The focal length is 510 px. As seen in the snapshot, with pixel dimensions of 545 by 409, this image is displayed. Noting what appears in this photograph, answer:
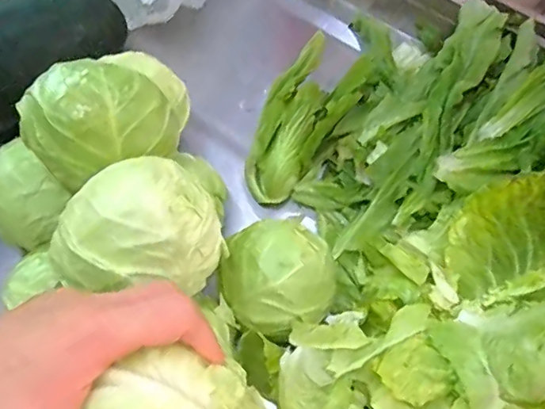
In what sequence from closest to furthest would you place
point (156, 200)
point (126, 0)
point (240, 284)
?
point (156, 200)
point (240, 284)
point (126, 0)

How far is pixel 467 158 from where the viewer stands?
62.0cm

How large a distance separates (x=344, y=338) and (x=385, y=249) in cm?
15.7

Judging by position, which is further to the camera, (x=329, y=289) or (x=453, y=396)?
(x=329, y=289)

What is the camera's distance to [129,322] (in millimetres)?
224

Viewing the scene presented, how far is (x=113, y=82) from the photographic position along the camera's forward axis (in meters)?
0.498

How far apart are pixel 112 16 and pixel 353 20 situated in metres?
0.390

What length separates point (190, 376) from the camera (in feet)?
0.797

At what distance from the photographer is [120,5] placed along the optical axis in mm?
808

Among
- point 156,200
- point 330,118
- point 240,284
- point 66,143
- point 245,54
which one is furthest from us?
point 245,54

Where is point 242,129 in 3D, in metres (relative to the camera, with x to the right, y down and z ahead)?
(-0.057, -0.139, 0.942)

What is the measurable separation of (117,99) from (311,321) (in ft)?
1.005

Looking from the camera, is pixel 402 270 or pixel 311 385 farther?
pixel 402 270

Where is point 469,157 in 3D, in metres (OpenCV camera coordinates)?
(0.240, -0.057, 0.619)

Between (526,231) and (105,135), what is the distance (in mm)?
466

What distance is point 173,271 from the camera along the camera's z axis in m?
0.446

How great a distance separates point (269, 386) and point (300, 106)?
0.361 m

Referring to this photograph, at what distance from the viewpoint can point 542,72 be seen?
619 millimetres

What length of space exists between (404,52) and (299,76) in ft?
0.701

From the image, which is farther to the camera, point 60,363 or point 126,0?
point 126,0

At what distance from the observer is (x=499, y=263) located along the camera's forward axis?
584mm

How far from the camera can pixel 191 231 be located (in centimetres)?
45.1

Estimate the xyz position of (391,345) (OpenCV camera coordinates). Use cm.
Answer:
(12.0, 14.1, 50.9)
